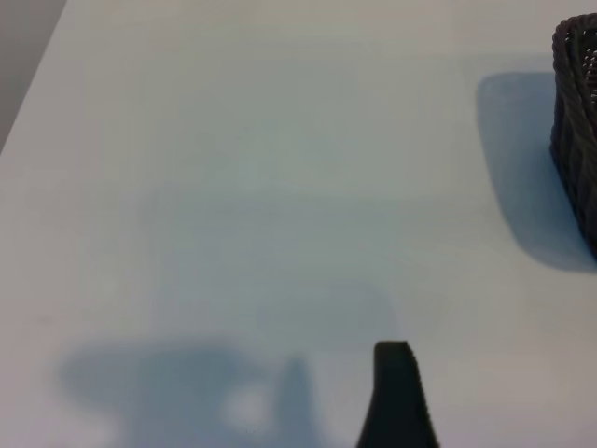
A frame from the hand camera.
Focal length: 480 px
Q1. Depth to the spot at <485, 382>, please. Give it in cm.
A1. Somewhere near 31.5cm.

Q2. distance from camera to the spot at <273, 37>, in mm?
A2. Somewhere near 512mm.

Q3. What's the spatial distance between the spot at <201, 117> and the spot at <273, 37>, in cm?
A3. Looks like 13.5cm.

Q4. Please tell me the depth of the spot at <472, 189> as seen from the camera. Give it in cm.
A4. About 40.5cm.

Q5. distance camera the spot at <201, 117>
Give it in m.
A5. It's roughly 0.444m from the lens.

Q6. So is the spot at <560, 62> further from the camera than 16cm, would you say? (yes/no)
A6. Yes.

